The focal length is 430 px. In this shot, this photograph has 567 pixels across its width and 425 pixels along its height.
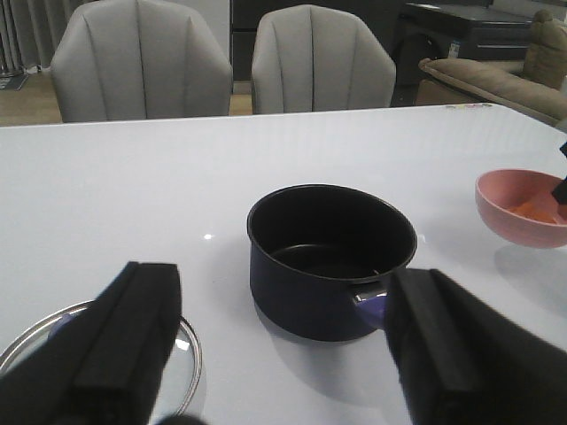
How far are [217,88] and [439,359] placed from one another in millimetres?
1224

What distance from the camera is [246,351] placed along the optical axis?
1.319ft

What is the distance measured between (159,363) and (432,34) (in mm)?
2238

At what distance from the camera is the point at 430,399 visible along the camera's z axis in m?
0.079

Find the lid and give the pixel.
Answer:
(178, 355)

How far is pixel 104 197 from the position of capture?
615mm

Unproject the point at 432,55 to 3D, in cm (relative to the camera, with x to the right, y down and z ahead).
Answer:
(69.4, -64.3, 204.3)

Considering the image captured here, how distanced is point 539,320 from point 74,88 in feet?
3.673

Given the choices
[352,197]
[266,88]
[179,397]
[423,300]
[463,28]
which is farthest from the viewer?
[463,28]

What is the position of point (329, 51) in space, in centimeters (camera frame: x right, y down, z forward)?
(14.1, -44.5, 137.3)

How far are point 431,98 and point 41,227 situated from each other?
1.623 m

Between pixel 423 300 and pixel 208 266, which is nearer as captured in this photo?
pixel 423 300

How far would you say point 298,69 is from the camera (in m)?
1.356

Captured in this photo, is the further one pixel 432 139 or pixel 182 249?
pixel 432 139

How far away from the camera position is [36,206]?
1.914 ft

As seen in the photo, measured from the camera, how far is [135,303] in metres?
0.089

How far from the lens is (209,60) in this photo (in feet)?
4.017

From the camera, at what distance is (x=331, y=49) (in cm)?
137.1
